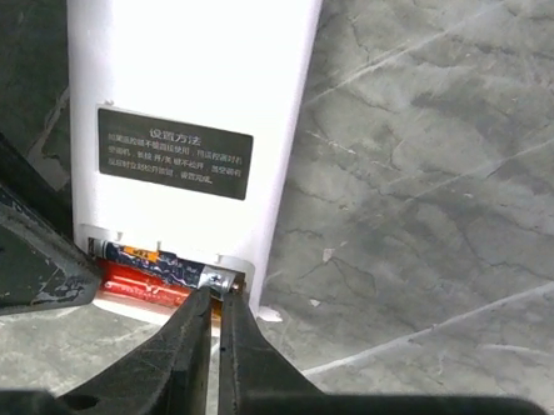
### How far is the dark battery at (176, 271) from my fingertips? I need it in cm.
1.3 cm

